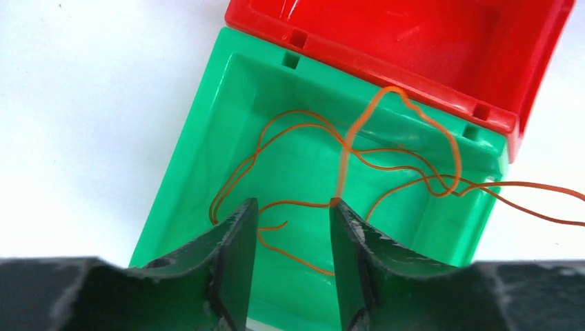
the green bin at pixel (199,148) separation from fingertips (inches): 2
